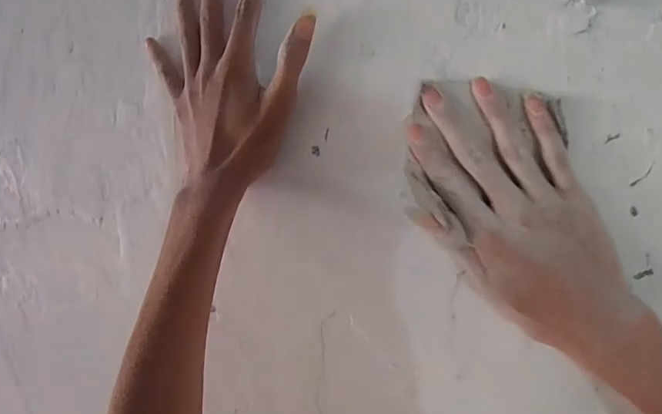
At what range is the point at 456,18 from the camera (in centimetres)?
27.7

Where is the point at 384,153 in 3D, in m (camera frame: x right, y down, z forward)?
(0.034, -0.036, 0.317)

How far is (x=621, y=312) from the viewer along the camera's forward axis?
8.80 inches

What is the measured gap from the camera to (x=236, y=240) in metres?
0.378

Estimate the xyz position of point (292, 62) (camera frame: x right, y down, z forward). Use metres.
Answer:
(-0.029, -0.096, 0.308)

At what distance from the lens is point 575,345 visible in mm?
235

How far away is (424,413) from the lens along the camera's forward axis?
0.352 m

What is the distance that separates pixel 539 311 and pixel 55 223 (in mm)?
501

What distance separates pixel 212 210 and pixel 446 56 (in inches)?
6.86

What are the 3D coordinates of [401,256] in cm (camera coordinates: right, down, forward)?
(4.9, 3.5, 32.8)

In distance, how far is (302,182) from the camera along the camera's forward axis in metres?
0.345

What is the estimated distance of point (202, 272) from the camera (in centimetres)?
28.8

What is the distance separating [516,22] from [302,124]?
157mm

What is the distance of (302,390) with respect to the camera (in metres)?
0.391

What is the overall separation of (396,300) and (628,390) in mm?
173

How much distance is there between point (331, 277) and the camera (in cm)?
35.3
